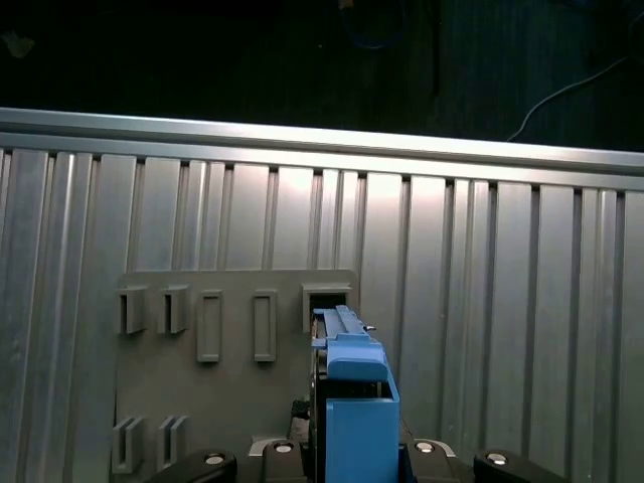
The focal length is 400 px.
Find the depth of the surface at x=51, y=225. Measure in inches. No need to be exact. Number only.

14

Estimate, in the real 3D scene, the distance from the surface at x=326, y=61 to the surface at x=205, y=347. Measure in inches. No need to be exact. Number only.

42

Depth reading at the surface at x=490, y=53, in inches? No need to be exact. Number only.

47

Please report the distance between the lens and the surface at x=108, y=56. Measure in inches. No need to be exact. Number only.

46

